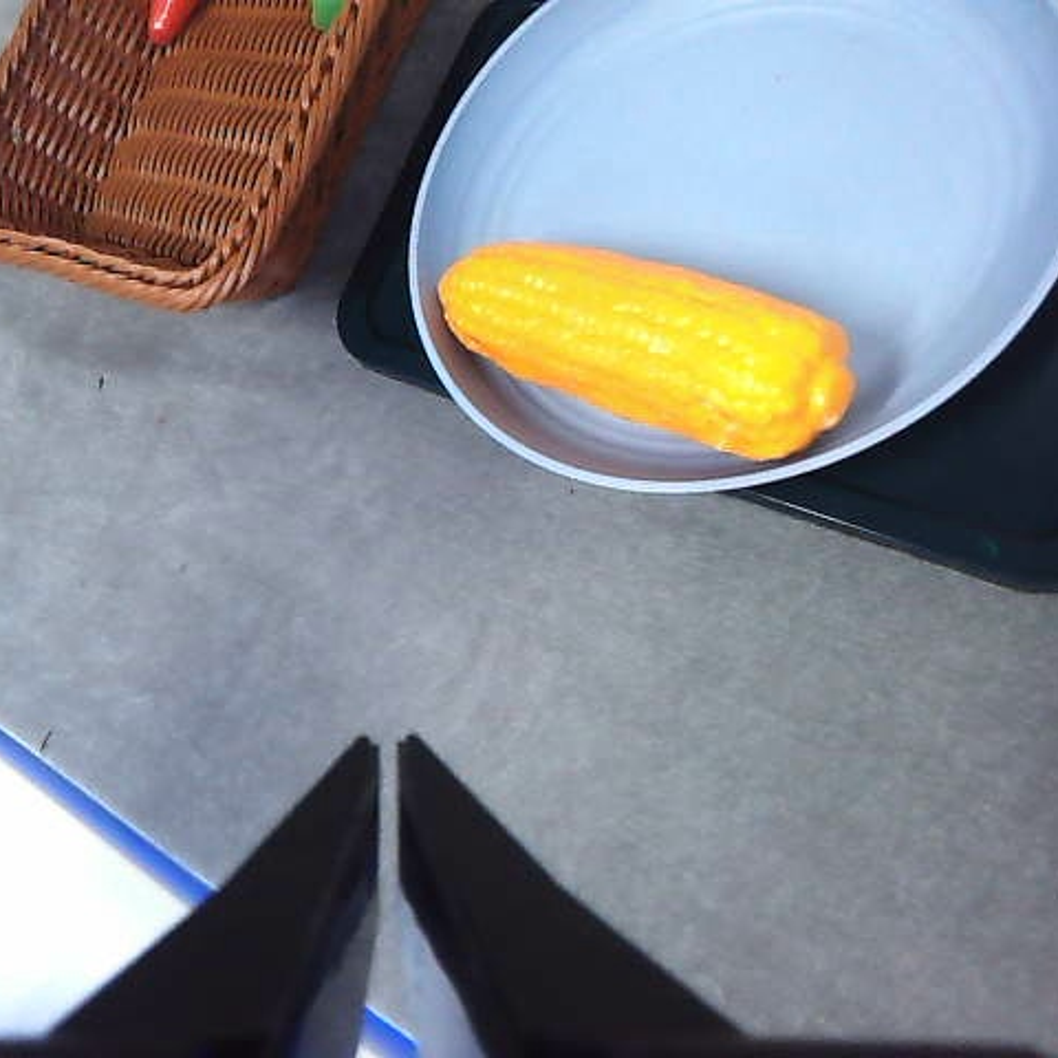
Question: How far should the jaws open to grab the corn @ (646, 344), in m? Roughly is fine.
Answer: Around 0.05 m, I'd say.

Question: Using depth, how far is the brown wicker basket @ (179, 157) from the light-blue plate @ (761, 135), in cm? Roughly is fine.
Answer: It's about 26 cm.

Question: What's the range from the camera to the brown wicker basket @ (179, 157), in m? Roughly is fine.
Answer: Around 0.46 m.

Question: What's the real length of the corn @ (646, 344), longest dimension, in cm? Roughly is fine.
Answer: That's around 13 cm.

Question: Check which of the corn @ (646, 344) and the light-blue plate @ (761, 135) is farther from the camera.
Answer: The light-blue plate, by depth.

